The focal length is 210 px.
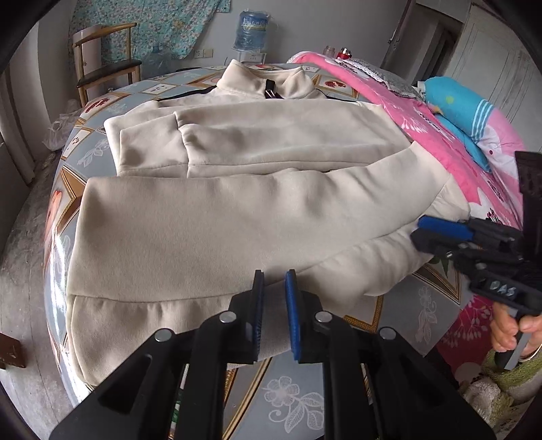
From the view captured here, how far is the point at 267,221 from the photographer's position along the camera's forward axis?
144 mm

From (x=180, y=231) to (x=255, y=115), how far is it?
198 mm

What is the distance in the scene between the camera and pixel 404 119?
0.41 metres

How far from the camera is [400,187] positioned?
20.9 centimetres

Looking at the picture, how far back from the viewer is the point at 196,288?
4.45 inches

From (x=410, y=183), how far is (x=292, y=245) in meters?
0.19

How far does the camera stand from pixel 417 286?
0.16 m

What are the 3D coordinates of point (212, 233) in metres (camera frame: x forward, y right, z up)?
(0.130, -0.038, -0.003)

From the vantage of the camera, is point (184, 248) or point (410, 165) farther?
point (410, 165)

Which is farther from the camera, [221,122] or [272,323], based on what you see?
[221,122]

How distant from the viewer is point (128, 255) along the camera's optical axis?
10.5 cm

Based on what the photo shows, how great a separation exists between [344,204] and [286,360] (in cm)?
13.2

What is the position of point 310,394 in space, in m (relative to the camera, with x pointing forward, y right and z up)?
(0.102, 0.025, -0.108)

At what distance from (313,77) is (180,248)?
59.7cm

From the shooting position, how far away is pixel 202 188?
0.14 meters

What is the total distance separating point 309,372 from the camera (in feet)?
0.36

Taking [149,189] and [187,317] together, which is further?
[149,189]

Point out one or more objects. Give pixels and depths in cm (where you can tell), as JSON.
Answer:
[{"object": "wooden chair", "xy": [104, 57]}, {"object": "water bottle", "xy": [252, 30]}, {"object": "pink quilt", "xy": [457, 152]}, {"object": "cream zip jacket", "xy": [236, 216], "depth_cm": 13.8}, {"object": "table", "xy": [298, 399], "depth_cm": 10.0}, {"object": "blue pillow", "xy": [467, 101]}]
